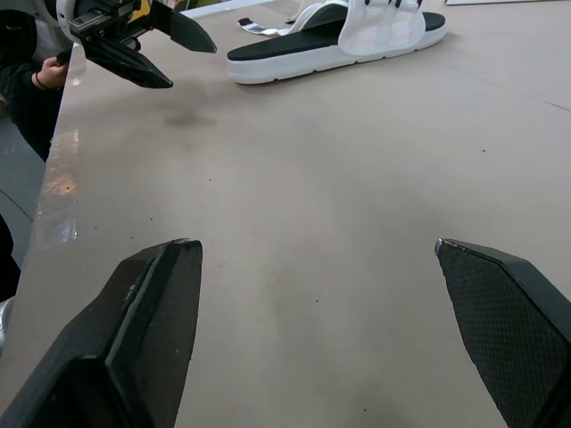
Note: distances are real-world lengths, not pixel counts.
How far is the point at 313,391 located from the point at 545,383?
0.288 ft

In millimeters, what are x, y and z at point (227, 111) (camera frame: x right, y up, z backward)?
(-59, 103, -342)

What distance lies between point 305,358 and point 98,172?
239mm

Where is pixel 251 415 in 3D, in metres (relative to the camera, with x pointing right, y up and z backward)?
(-0.013, -0.074, -0.126)

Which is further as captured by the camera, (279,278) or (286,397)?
(279,278)

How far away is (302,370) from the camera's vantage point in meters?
0.139

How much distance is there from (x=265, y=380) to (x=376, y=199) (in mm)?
129

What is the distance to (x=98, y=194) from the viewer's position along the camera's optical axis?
0.263m

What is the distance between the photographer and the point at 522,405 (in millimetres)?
66

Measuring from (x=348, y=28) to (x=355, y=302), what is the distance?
0.315m

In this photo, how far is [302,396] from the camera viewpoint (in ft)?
0.427

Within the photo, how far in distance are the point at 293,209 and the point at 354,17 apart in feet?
0.844

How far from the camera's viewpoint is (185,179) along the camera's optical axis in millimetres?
262

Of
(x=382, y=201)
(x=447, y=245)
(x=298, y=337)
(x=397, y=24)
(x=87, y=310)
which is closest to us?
(x=87, y=310)

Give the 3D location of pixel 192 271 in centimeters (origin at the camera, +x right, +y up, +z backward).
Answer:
(-2.5, -1.5, -9.0)

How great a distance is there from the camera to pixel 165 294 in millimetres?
68

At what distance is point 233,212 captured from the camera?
0.226 meters

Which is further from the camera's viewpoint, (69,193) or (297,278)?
(69,193)

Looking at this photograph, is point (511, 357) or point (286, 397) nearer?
point (511, 357)

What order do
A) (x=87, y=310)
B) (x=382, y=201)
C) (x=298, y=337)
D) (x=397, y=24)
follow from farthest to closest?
(x=397, y=24) > (x=382, y=201) > (x=298, y=337) > (x=87, y=310)

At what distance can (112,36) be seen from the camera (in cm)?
29.5

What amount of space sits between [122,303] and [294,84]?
0.358m

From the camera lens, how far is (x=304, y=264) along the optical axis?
0.185 m
